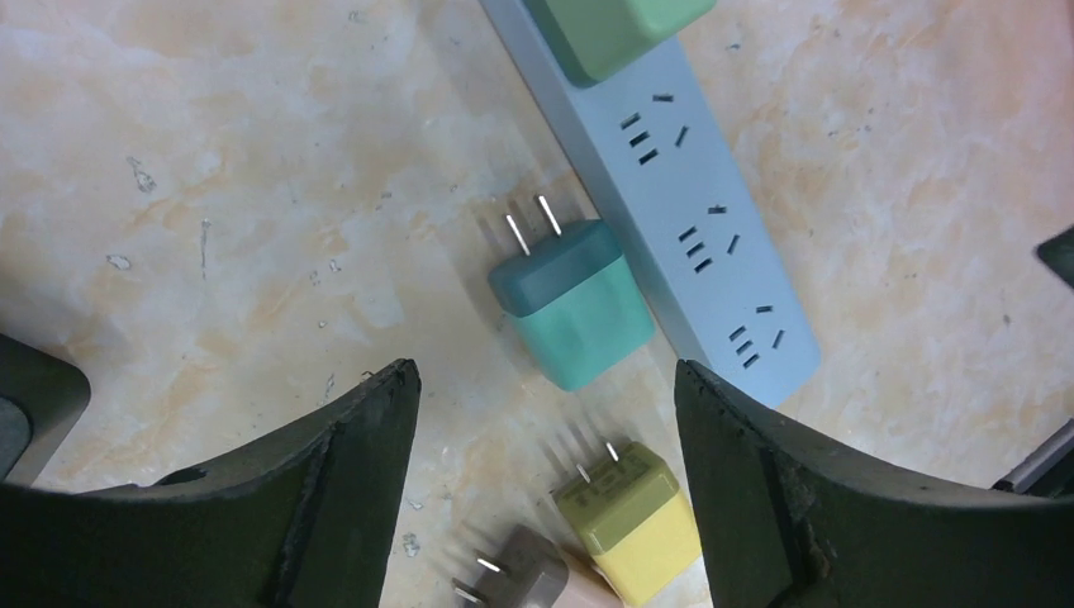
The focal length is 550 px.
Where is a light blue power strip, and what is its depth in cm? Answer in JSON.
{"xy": [636, 129], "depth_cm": 17.3}
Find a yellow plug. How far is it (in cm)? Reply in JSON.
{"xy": [625, 506], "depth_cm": 19.1}
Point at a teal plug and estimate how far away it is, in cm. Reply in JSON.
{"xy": [565, 288], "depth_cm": 17.4}
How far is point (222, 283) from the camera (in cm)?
16.5
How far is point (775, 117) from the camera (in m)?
0.225
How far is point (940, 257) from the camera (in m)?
0.266
